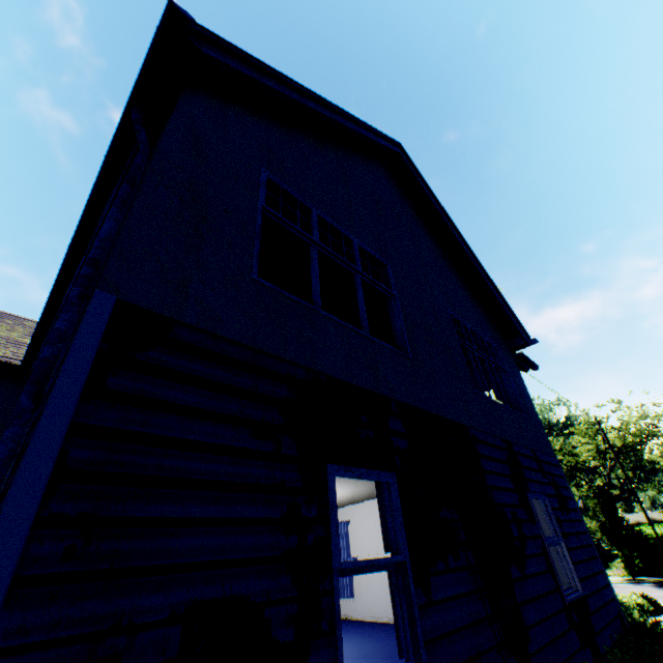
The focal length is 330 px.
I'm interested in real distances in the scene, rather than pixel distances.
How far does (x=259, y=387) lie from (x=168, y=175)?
2280 mm

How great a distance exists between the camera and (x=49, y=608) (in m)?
1.51

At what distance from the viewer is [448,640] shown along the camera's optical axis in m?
3.12

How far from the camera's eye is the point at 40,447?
67.7 inches

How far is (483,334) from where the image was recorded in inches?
347

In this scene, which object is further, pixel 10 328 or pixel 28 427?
pixel 10 328

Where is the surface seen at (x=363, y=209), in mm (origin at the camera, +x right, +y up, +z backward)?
(633, 2437, -6637)

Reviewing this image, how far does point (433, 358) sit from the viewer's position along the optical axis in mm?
5793

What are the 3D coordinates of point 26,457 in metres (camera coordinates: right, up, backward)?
(-1.53, -0.63, -1.67)

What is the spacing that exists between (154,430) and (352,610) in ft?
40.1

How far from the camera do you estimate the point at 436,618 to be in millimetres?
3137

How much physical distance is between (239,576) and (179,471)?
0.77m

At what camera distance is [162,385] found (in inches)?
91.0

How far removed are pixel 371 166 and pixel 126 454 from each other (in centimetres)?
845

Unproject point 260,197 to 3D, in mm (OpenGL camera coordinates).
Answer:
(-901, 1704, -4211)

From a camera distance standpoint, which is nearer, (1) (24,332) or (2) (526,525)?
(2) (526,525)

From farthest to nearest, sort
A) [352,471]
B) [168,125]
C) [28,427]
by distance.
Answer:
1. [168,125]
2. [352,471]
3. [28,427]

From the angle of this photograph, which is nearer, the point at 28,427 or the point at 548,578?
the point at 28,427

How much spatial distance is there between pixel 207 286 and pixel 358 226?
383 centimetres

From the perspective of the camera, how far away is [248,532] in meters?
2.28

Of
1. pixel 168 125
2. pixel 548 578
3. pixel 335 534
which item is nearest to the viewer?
pixel 335 534

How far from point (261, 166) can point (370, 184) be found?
149 inches

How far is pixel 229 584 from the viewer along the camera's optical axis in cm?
206
